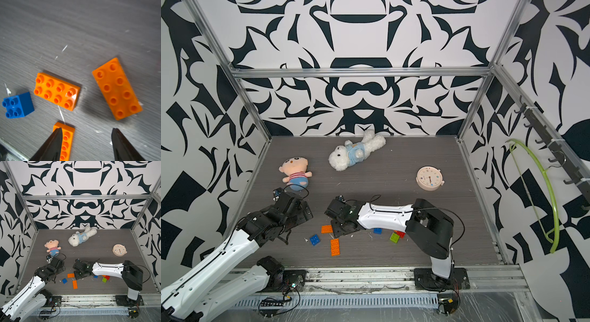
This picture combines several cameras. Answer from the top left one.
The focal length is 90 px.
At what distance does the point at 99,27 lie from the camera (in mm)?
103

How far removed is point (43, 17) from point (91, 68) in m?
0.090

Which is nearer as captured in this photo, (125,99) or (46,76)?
(125,99)

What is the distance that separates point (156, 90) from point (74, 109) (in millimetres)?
104

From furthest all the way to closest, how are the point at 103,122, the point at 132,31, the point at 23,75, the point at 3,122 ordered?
the point at 3,122 → the point at 23,75 → the point at 103,122 → the point at 132,31

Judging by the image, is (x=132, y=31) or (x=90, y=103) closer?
(x=132, y=31)

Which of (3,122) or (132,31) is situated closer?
(132,31)

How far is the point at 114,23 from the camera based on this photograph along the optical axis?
9.7 centimetres

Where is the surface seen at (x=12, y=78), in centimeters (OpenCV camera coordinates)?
(-11.2, -0.3, 16.2)

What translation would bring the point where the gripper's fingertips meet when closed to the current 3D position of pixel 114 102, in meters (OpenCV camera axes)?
(0.028, -0.028, 0.005)

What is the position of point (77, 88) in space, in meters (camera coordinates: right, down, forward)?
(-0.004, 0.009, 0.117)

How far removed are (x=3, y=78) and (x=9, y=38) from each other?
0.064 m

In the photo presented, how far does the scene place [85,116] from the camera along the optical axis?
126 mm

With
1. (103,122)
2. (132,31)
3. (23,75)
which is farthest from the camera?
(23,75)

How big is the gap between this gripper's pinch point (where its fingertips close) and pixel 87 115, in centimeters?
3.2

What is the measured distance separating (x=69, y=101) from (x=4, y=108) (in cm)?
14.2

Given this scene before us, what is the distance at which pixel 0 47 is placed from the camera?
16.0 centimetres

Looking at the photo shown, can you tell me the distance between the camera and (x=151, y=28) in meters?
0.085

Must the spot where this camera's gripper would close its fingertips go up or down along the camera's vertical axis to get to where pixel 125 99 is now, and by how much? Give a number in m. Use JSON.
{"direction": "up", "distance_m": 0.032}

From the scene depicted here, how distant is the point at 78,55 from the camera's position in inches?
4.61

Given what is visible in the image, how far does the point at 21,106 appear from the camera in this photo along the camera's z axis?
0.139 m

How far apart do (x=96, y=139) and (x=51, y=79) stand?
0.331ft

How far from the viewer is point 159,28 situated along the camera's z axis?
83 millimetres

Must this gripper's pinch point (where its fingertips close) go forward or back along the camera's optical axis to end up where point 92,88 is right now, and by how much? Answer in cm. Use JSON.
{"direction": "forward", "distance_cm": 2.3}

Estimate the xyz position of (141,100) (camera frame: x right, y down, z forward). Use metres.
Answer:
(0.071, 0.021, 0.098)

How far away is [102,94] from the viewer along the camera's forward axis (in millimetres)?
114

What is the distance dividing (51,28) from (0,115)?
0.181 meters
